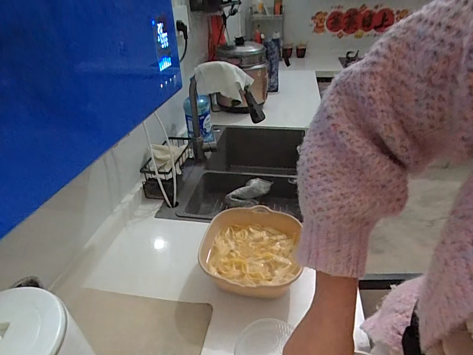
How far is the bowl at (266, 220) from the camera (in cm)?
63.0
